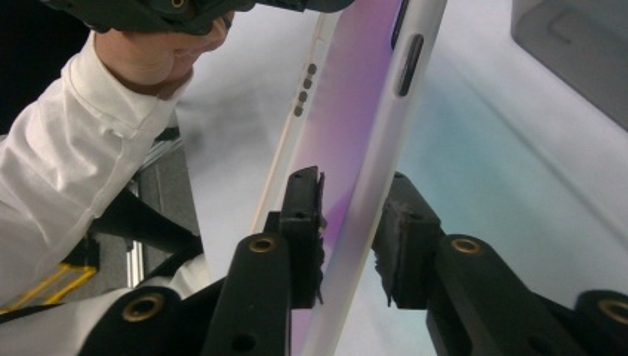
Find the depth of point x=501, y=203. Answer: Close to 19.2 centimetres.
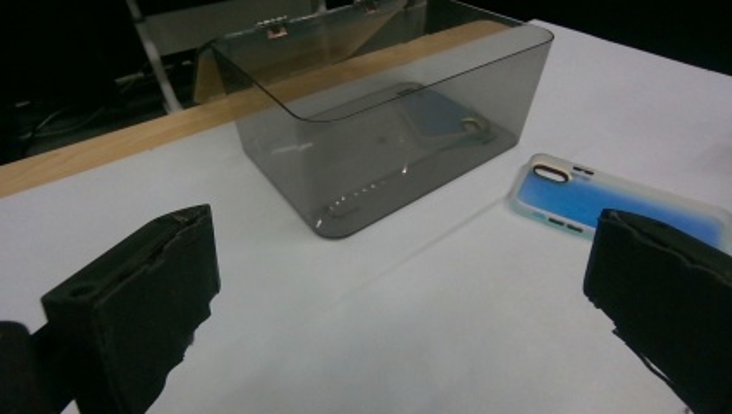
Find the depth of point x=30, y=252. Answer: Close to 26.9 centimetres.
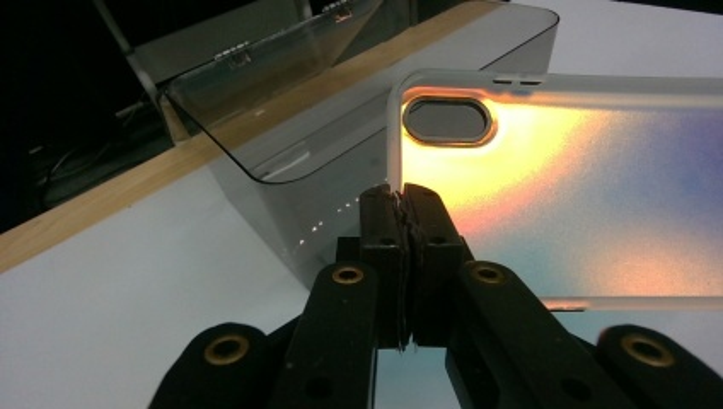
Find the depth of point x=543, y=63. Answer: Close to 25.1 centimetres.
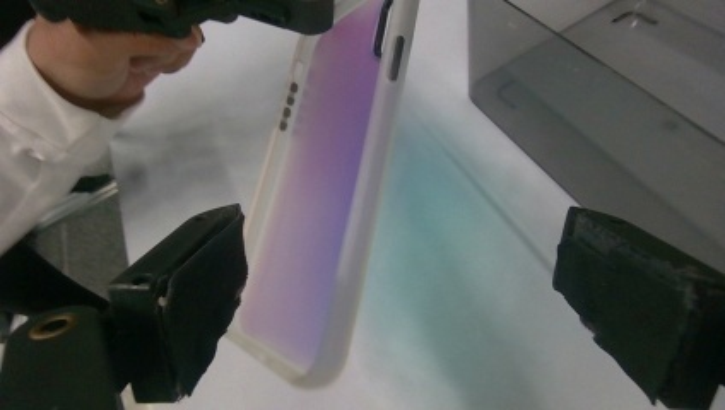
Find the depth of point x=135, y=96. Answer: Close to 23.3 centimetres.
